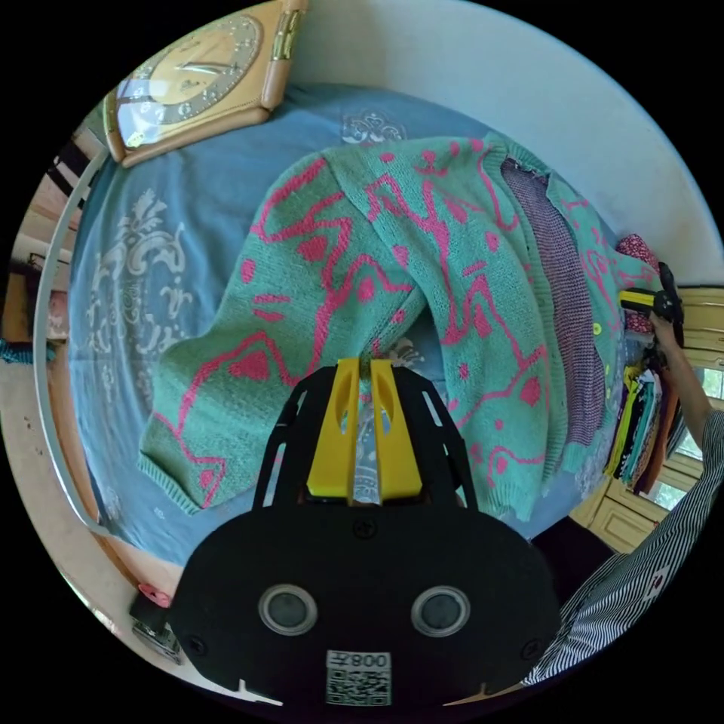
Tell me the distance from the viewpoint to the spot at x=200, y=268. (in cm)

Around 23.4 cm.

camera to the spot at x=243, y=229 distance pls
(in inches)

Around 9.4 in.

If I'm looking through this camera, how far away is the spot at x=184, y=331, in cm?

Around 24.2 cm.

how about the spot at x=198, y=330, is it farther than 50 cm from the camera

No.

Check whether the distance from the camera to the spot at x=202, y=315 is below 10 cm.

No.

